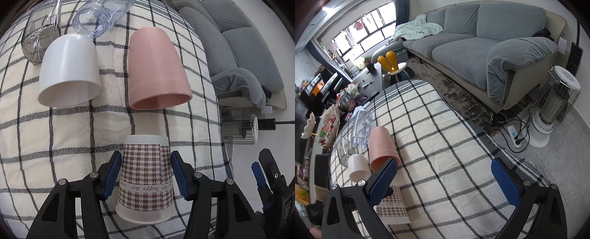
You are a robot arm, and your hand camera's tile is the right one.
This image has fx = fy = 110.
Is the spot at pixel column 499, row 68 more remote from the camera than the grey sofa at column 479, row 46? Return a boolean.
False

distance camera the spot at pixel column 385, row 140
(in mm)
It's about 235 mm away.

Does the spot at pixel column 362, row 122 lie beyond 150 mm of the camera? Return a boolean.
True

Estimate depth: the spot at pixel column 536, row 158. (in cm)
Roughly 57.5 cm.

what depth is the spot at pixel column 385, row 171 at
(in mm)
About 81 mm.

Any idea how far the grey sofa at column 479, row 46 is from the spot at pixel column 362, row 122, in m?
Around 0.894 m, point to point.

